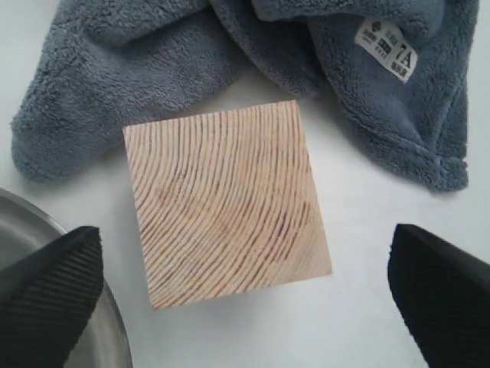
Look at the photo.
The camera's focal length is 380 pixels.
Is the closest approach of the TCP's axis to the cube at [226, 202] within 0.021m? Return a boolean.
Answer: True
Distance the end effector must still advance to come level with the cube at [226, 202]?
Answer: 4.5cm
